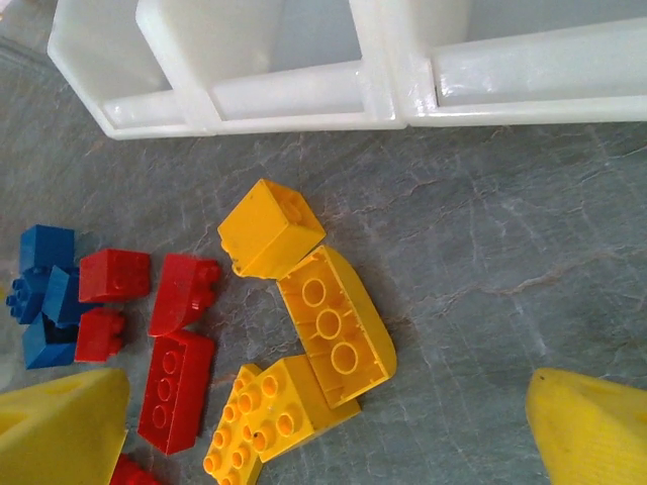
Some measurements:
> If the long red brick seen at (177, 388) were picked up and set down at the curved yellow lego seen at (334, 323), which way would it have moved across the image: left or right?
right
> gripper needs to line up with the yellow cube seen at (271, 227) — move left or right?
left
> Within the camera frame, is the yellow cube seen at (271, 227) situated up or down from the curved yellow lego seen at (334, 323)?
up
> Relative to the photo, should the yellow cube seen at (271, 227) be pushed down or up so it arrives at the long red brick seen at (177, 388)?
down
